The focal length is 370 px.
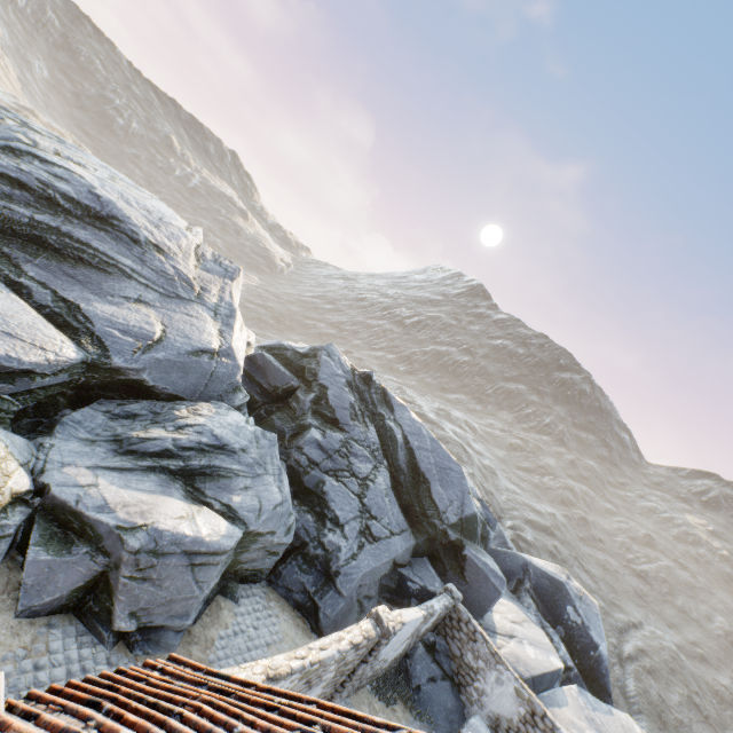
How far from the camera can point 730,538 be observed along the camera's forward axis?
70.8m

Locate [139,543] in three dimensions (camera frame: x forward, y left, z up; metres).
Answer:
(7.80, 4.84, -3.77)

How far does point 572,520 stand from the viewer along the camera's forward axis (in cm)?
5106

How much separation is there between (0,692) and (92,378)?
27.2ft

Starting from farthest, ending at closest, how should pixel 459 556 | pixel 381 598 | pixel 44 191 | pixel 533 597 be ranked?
pixel 533 597 > pixel 459 556 > pixel 381 598 > pixel 44 191

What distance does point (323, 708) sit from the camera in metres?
4.00

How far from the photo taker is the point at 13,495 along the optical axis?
24.5 feet

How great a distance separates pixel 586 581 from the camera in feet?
128

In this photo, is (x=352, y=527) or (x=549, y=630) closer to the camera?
(x=352, y=527)

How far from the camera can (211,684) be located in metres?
4.38

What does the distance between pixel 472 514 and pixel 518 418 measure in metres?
66.7

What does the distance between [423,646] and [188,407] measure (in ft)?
39.8

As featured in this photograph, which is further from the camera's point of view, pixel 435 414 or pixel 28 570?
pixel 435 414

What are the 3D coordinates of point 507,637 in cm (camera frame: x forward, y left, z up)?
(1593, -615, -1177)

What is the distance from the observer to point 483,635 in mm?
13336

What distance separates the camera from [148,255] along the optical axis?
1406 cm

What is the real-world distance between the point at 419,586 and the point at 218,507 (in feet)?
31.6

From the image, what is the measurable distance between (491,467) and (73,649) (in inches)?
1963

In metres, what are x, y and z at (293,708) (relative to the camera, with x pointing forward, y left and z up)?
(3.99, 0.79, -3.72)

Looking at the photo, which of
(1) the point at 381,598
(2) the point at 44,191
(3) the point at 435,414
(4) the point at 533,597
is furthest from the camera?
(3) the point at 435,414

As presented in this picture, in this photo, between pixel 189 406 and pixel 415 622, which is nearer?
pixel 415 622

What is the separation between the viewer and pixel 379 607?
9617 mm

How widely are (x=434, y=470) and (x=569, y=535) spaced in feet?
130
